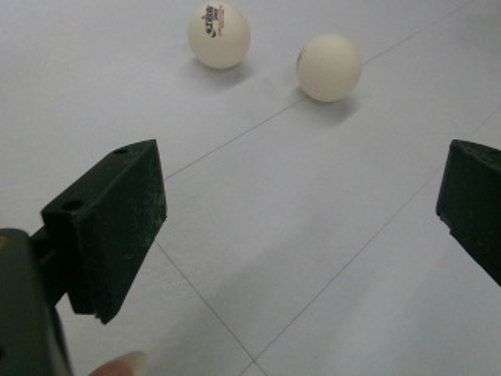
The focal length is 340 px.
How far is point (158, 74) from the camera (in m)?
0.22
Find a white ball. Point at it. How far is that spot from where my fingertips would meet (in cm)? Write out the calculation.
Where the fingertips would meet: pixel (295, 173), depth ≈ 10.8 cm
White ball: pixel (218, 27), depth ≈ 19.8 cm
Ahead = object depth - fingertip depth = 19.8 - 10.8 = 9.0 cm
Right of the fingertips ≈ -4.1 cm
Down from the fingertips ≈ -8.9 cm
Total distance = √(ahead² + right² + down²) = √(9.0² + (-4.1)² + (-8.9)²) = 13.3 cm
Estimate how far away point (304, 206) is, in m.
0.17
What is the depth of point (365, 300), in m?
0.15
